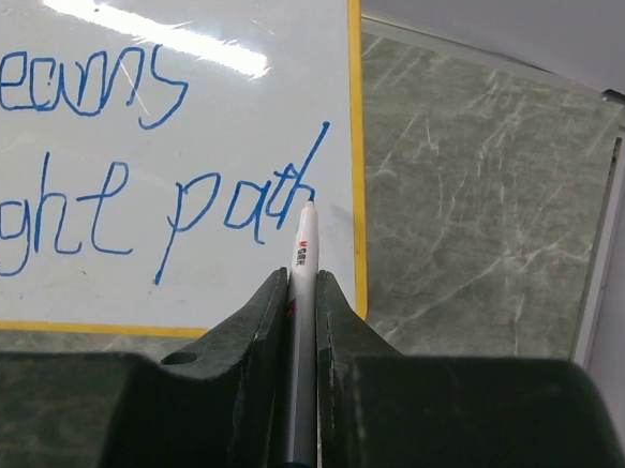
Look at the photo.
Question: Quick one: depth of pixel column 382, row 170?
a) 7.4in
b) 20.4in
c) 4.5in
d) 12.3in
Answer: b)

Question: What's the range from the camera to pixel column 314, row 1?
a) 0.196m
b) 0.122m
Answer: a)

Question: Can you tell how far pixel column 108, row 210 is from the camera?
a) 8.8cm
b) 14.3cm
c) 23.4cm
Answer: c)

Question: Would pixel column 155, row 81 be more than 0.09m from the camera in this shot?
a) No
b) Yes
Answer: b)

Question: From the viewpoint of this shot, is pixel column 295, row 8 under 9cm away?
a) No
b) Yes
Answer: a)

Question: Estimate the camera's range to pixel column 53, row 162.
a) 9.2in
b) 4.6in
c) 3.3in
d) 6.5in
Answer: a)

